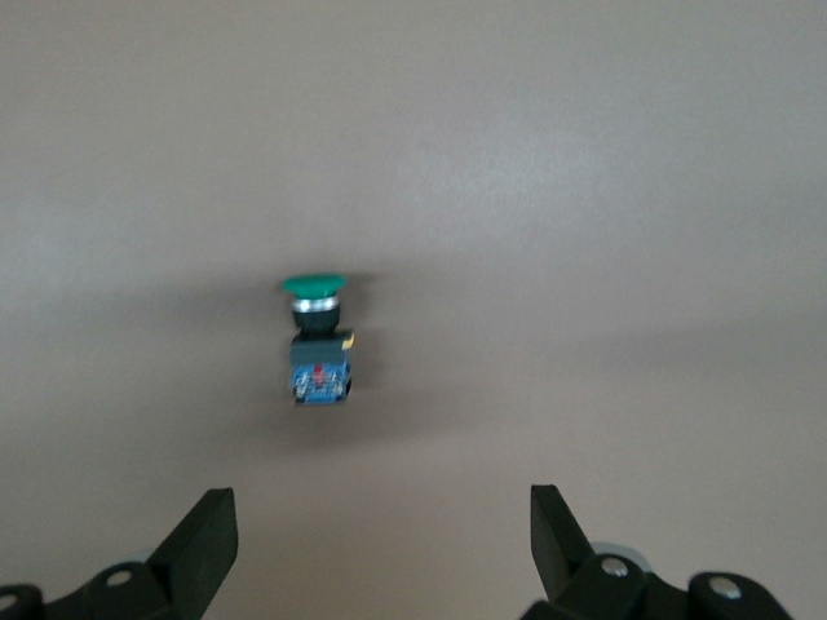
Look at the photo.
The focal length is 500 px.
> fingers to the button at (317, 339) how far
[inches] Leave out the unit.
6.2
